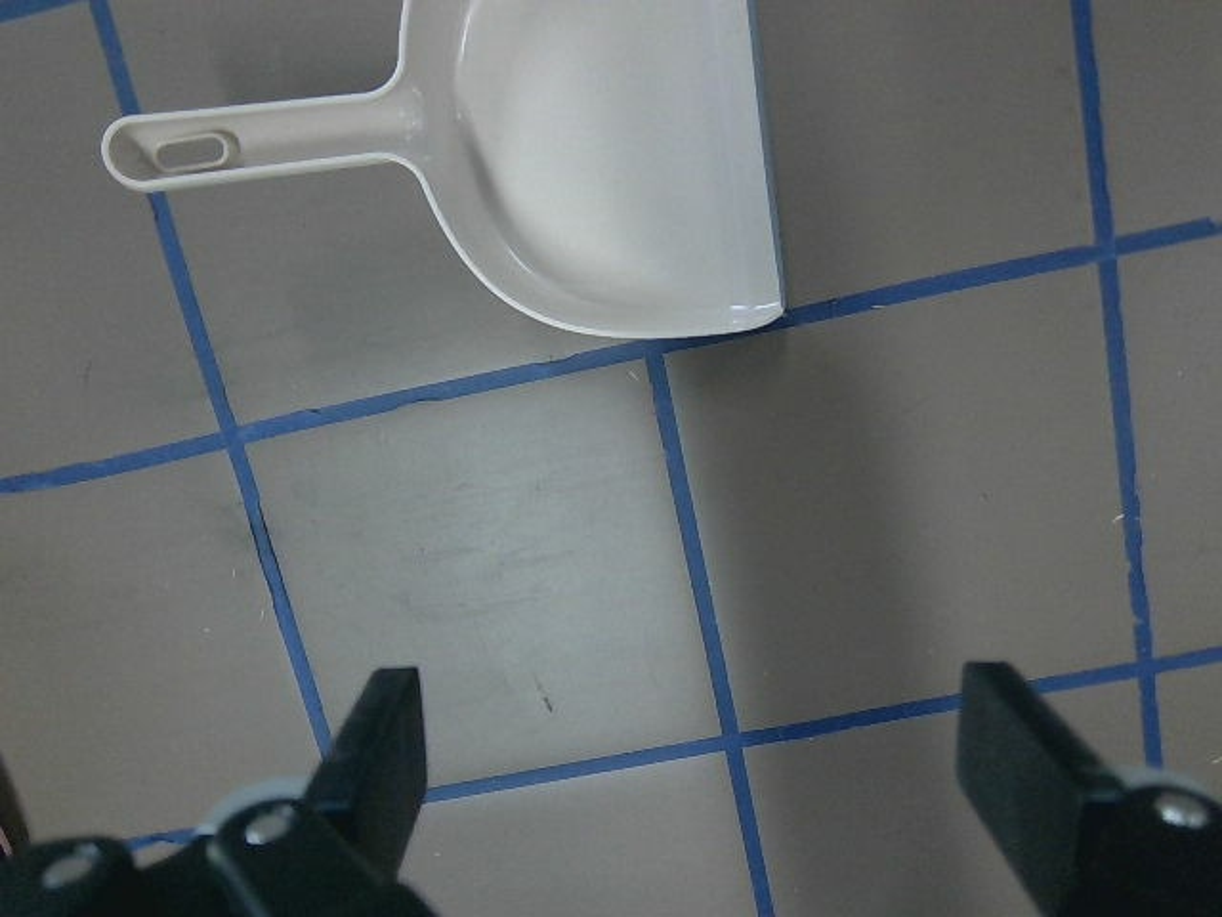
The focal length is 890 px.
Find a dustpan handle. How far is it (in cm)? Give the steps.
Position in the image: (167, 151)
Edges: (104, 158), (419, 120)
Apparent size = √((419 - 104)² + (158 - 120)²) = 317 px
Actual size ≈ 13.0 cm
Depth = focal length × actual size / apparent size = 890 × 13.0 / 317 = 36.5 cm
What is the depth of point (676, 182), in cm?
44.8
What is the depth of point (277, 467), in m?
0.495
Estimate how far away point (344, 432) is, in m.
0.490
